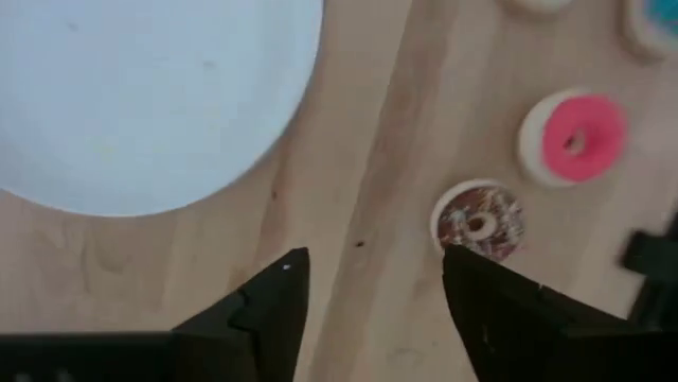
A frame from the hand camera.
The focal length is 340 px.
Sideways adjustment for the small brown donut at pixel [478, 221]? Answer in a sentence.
Taken left-right from the claw, the small brown donut at pixel [478, 221] is located 70 mm to the right.
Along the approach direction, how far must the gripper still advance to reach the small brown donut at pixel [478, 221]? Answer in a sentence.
The fingertips would draw level with the small brown donut at pixel [478, 221] after a forward move of 89 mm.
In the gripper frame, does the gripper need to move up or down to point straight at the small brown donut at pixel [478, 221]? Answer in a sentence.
For pointing at the small brown donut at pixel [478, 221], the required vertical shift in the gripper's own frame is down.
